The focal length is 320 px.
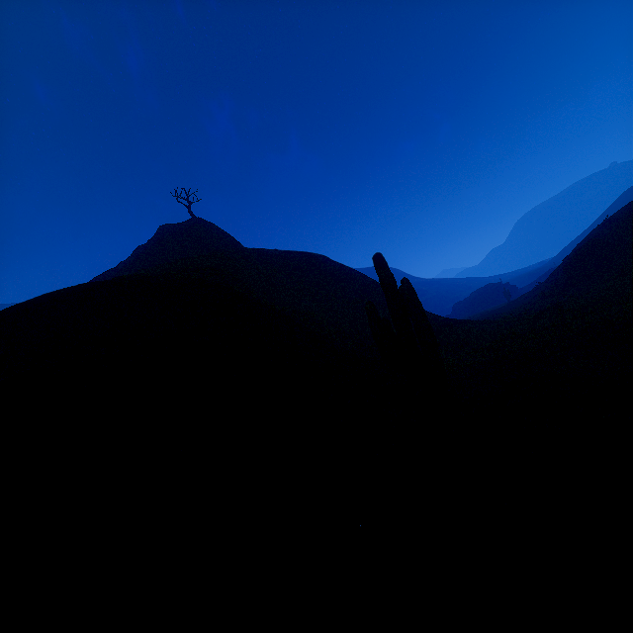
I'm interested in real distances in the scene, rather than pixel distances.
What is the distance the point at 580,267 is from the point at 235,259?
83.1 feet

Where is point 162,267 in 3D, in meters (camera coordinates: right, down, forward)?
(-9.16, -2.92, 18.86)

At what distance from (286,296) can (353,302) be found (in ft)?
19.2

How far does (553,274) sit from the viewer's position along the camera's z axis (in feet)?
105

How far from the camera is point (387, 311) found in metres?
23.9

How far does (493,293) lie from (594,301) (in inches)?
2402

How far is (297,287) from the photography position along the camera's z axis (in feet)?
82.3

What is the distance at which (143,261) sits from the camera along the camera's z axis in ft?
101

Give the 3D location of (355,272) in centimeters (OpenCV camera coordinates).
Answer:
(358, -403, 2897)

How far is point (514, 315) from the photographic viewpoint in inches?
1025

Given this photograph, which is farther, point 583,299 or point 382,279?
point 583,299

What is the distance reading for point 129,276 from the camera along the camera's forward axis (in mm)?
11828

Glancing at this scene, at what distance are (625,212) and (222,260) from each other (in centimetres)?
3668

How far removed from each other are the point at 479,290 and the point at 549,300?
55.5m

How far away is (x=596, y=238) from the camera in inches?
934

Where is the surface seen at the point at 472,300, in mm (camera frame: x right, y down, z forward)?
(35837, -3754, 72812)

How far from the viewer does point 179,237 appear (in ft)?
101

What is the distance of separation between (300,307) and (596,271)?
21.3 m

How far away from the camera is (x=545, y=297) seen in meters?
27.5
